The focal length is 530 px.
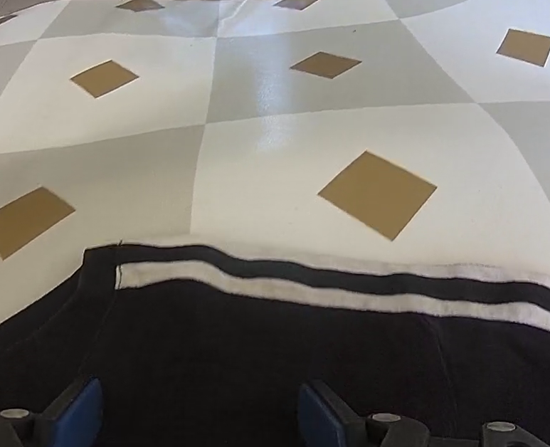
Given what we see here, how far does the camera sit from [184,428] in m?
0.155

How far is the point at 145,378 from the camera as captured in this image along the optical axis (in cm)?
16.9

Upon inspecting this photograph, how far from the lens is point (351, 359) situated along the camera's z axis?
17.5 cm

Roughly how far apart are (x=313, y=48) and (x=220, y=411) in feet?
1.143

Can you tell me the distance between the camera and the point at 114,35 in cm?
46.1

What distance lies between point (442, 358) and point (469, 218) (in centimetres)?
8.2

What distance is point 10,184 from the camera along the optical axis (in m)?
0.279

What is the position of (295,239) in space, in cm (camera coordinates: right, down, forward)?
(0.9, 0.7, 22.7)

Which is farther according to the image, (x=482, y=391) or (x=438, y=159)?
(x=438, y=159)

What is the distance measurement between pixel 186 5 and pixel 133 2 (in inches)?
2.41

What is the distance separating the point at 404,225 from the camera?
23.1 cm

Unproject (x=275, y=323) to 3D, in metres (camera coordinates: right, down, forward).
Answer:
(0.000, 0.036, 0.187)

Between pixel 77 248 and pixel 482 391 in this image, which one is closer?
pixel 482 391

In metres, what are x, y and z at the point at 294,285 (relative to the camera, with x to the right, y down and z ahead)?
(0.008, 0.024, 0.203)

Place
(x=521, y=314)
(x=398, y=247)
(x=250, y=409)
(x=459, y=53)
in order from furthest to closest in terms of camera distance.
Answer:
(x=459, y=53) → (x=398, y=247) → (x=521, y=314) → (x=250, y=409)

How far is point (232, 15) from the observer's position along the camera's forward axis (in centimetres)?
53.2

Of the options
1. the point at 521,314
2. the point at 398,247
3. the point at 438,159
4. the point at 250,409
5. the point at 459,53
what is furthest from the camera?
the point at 459,53

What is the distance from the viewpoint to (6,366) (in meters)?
0.167

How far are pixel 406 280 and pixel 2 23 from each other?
20.83 inches

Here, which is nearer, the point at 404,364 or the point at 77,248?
the point at 404,364

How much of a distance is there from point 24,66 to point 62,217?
9.90 inches

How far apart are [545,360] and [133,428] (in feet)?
0.479

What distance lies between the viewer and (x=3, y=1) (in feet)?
4.641
